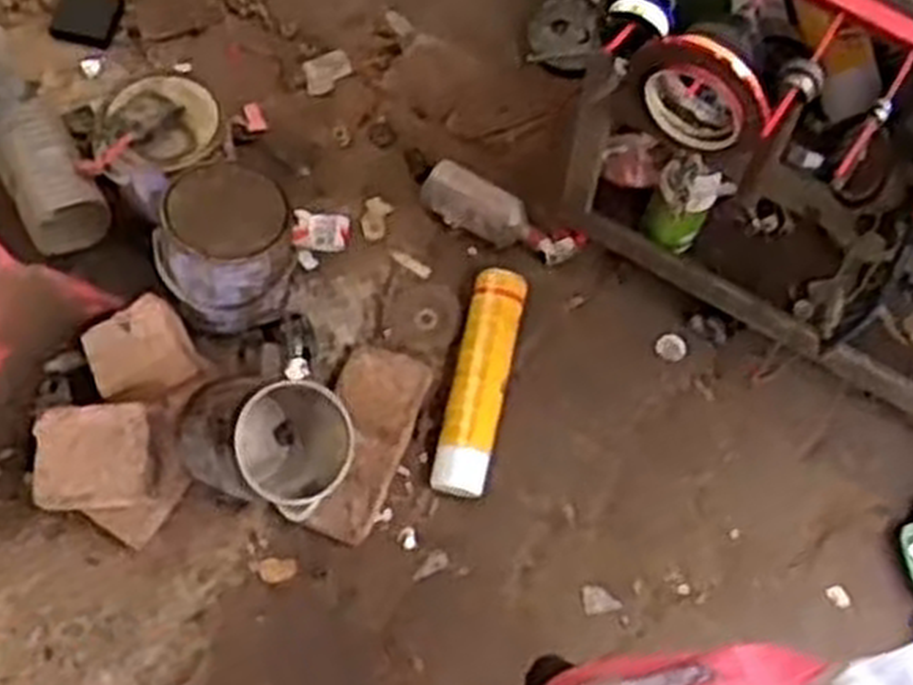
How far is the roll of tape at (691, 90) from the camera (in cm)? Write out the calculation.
Edge pixels: (677, 33), (723, 153)
Actual size ≈ 9.8 cm
Size in pixels = √((723 − 677)² + (153 − 33)²) = 129 px
Focal length ≈ 1200 px
Distance = focal length × actual size ÷ size in pixels = 1200 × 9.8 ÷ 129 = 91.2 cm
